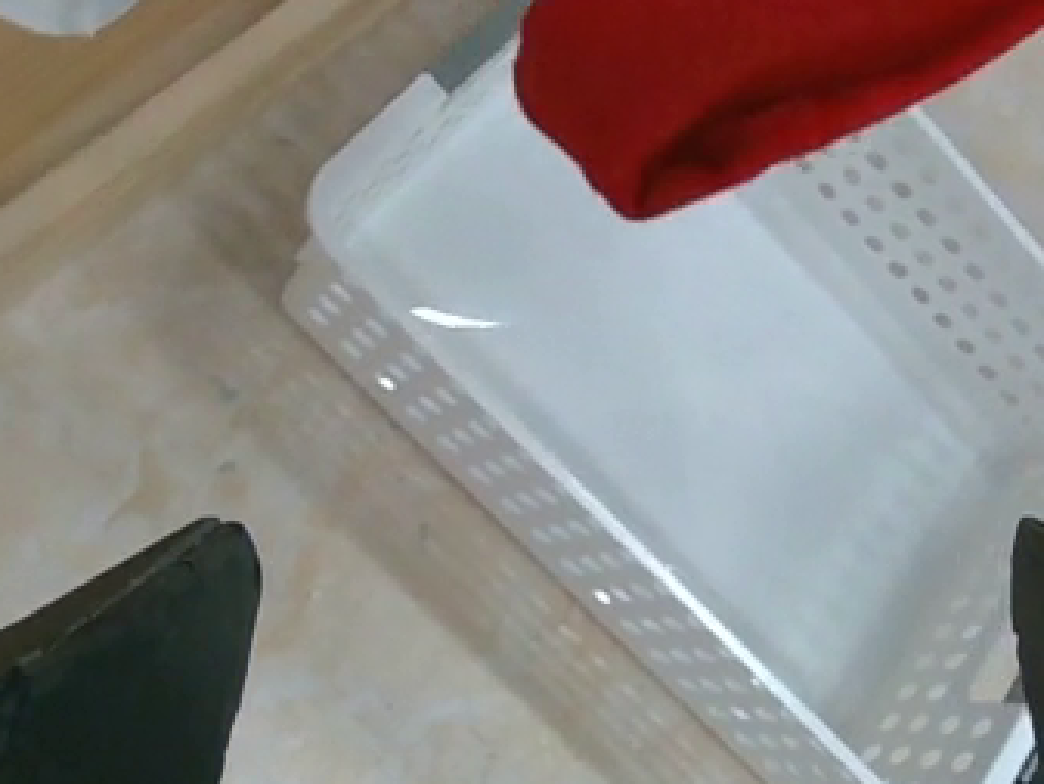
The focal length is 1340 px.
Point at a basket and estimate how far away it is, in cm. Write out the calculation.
Position in the image: (754, 395)
Opposite edges: (569, 587), (975, 173)
Apparent size = √((975 - 569)² + (587 - 173)²) = 580 px
Real size ≈ 21.5 cm
Depth = focal length × real size / apparent size = 1340 × 21.5 / 580 = 49.7 cm
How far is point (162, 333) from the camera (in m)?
0.43
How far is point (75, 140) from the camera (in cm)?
42.8
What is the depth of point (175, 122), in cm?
39.6
